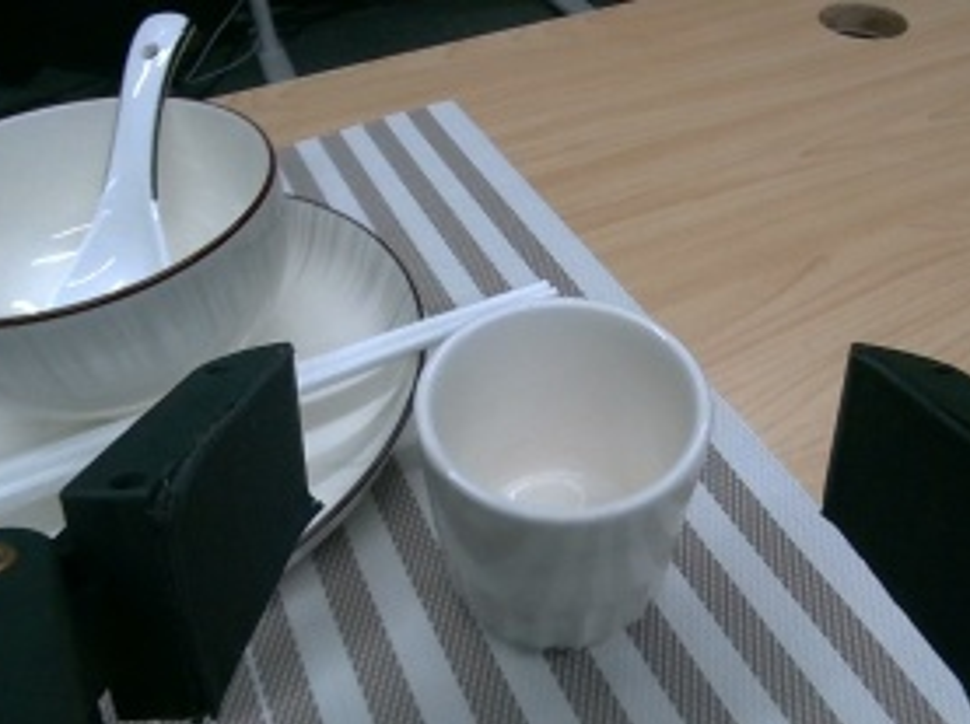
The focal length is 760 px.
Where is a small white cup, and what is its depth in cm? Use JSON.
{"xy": [565, 403], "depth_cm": 20.7}
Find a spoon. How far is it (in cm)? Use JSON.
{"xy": [120, 253], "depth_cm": 23.7}
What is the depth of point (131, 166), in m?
0.238
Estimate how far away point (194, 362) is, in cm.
20.1
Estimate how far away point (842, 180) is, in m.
0.336
